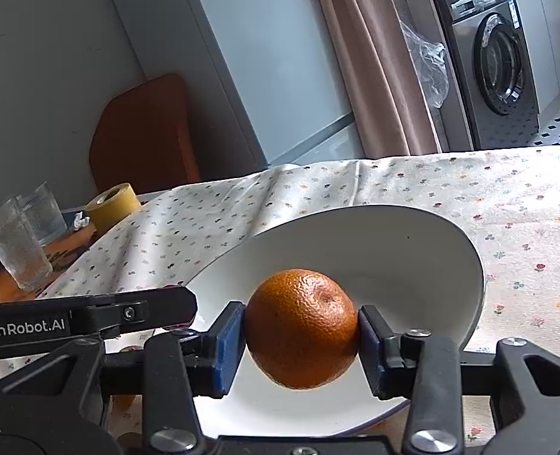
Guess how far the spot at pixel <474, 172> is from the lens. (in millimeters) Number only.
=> 379
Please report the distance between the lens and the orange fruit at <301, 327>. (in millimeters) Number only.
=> 121
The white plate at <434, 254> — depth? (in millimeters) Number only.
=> 263
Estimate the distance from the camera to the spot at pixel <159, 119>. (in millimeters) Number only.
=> 1163
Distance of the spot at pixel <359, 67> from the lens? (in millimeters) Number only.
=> 1165
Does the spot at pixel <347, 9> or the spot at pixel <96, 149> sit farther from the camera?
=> spot at pixel <96, 149>
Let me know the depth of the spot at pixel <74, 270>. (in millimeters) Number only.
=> 513
